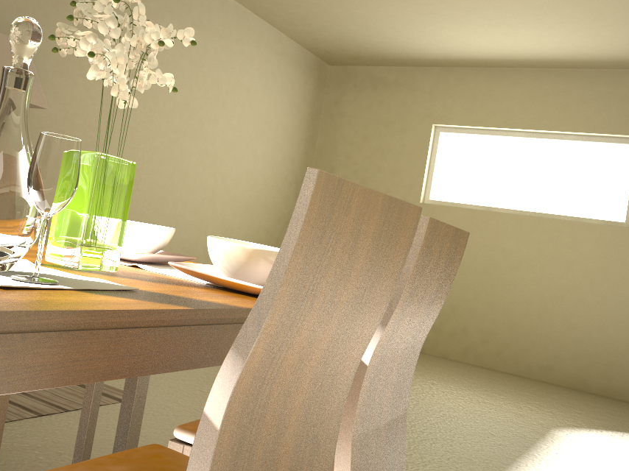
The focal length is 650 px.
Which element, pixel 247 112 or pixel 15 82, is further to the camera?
pixel 247 112

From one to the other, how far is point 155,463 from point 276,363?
470 mm

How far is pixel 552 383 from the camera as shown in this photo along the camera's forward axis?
238 inches

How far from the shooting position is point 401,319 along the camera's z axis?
136 centimetres

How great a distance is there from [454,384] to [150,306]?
458 centimetres

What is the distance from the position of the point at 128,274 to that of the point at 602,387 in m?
5.45

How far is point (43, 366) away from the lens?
83cm

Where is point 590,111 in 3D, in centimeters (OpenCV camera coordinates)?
(260, -117, 610)

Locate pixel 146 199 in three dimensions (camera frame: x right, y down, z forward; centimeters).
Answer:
(-137, -29, 533)

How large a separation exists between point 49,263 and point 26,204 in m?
0.40

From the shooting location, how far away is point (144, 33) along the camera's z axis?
139cm

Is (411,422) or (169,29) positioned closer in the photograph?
(169,29)

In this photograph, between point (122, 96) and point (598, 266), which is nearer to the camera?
point (122, 96)

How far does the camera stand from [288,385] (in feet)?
3.08

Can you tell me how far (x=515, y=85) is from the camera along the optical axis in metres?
6.47

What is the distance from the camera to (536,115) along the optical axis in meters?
6.34

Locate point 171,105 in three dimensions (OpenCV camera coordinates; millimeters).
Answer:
(-1185, -1082, 5424)

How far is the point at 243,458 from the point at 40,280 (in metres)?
0.42

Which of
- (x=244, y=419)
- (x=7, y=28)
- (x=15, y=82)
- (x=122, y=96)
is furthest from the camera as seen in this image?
(x=7, y=28)

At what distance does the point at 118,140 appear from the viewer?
498 cm

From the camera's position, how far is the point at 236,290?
1.47 metres

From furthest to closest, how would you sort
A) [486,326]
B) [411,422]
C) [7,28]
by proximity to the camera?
[486,326] > [7,28] > [411,422]

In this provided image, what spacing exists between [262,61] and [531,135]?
2766 mm
